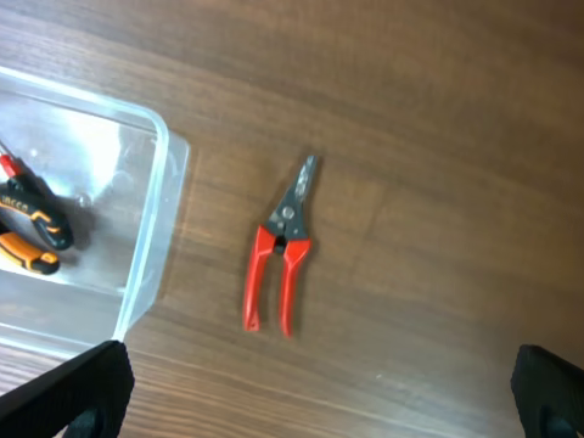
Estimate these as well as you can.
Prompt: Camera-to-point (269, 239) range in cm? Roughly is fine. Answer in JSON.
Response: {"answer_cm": 36}

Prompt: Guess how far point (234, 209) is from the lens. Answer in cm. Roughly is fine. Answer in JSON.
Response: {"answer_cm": 37}

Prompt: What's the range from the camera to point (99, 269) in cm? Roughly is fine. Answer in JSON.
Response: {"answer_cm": 38}

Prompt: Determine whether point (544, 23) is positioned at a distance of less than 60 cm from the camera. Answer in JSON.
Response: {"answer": true}

